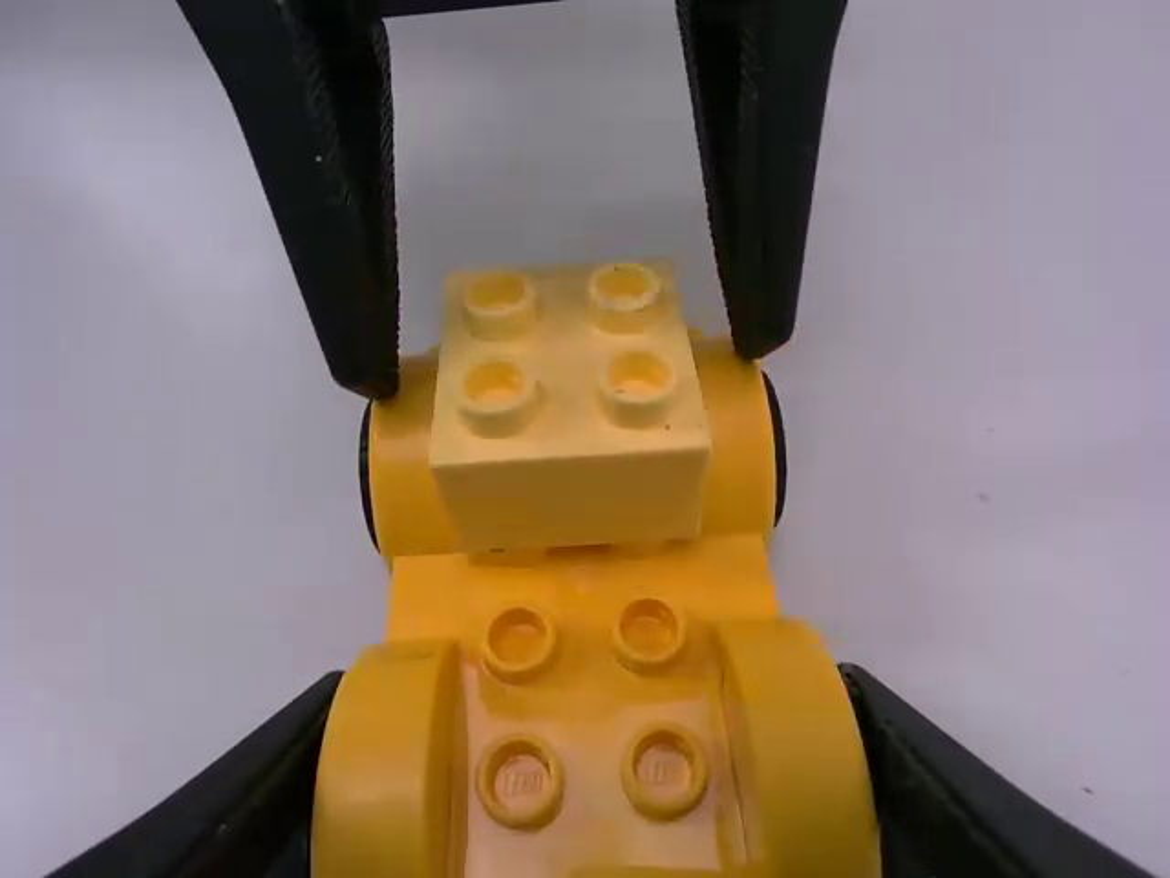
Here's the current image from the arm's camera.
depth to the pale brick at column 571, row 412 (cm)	8.6
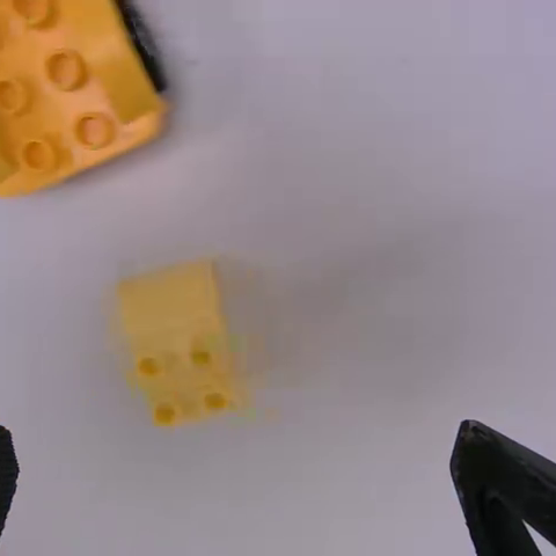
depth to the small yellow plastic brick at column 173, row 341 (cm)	13.8
